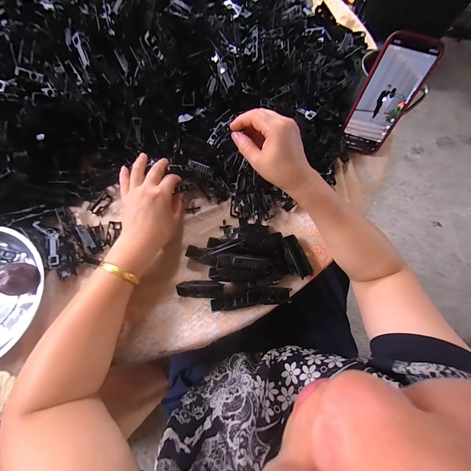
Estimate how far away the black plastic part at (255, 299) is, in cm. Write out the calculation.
Opposite edges: (210, 302), (289, 293)
True size parallel to the image plane ≈ 11.3 cm
Size in pixels = √((289 − 210)² + (302 − 293)²) = 80 px
Focal length ≈ 220 px
Distance = focal length × true size ÷ size in pixels = 220 × 11.3 ÷ 80 = 31.1 cm
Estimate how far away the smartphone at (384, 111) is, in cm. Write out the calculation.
Opposite edges: (423, 34), (352, 150)
True size parallel to the image plane ≈ 21.4 cm
Size in pixels = √((423 − 352)² + (150 − 34)²) = 136 px
Distance = focal length × true size ÷ size in pixels = 220 × 21.4 ÷ 136 = 34.6 cm
